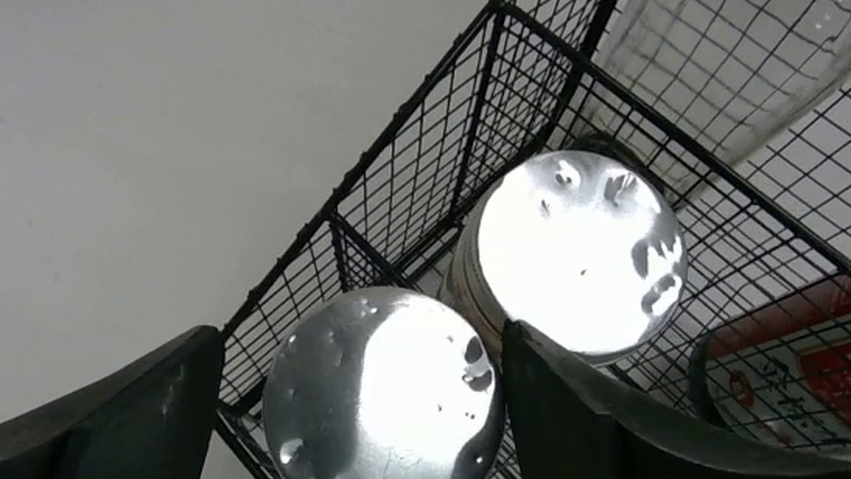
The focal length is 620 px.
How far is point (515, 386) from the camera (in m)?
0.138
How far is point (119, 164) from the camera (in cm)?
38.1
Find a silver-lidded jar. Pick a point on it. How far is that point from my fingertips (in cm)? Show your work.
Where the fingertips would meet: pixel (361, 336), depth ≈ 14.9 cm
Silver-lidded jar: pixel (385, 400), depth ≈ 14.2 cm
Forward = object depth - fingertip depth = 14.2 - 14.9 = -0.7 cm
Right of the fingertips ≈ 0.6 cm
Down from the fingertips ≈ 1.4 cm
Straight-line distance = √(forward² + right² + down²) = √((-0.7)² + 0.6² + 1.4²) = 1.7 cm
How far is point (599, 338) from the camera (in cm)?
15.3
